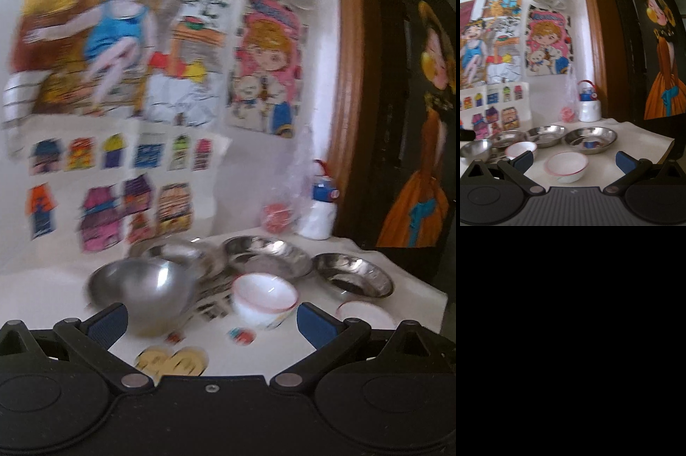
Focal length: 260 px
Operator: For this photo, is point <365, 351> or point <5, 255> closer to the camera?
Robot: Point <365, 351>
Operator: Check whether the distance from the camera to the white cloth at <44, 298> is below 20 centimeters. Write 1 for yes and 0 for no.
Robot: 0
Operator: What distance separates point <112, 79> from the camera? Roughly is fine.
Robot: 32 centimeters
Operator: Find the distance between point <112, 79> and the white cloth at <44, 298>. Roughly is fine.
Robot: 33 centimeters
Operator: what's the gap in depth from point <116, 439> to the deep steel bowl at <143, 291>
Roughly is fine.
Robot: 26 centimeters
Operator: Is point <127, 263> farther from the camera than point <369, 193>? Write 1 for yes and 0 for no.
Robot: 0
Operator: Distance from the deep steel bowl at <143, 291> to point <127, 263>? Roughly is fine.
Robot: 4 centimeters
